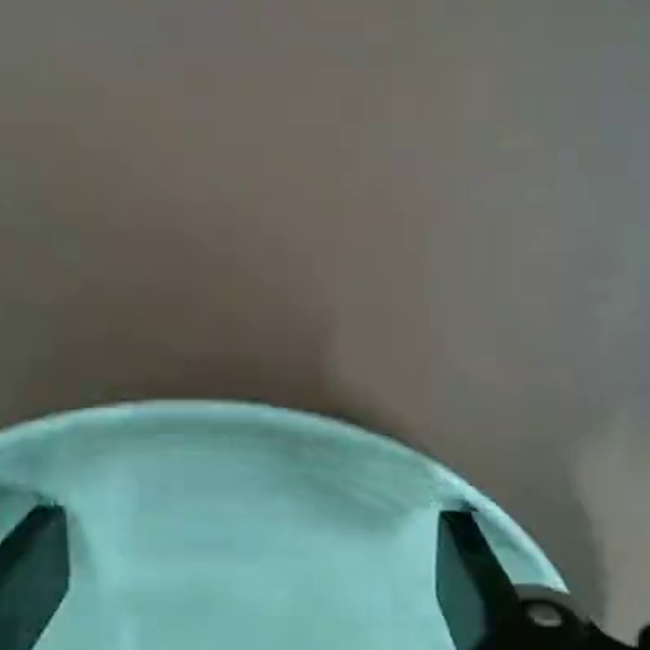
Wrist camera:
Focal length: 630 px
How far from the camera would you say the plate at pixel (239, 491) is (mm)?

Maybe 144 millimeters.

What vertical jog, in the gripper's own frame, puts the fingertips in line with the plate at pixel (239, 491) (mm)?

Looks like 11 millimeters up.

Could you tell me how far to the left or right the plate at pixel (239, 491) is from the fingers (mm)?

Just about 3 millimeters to the left.

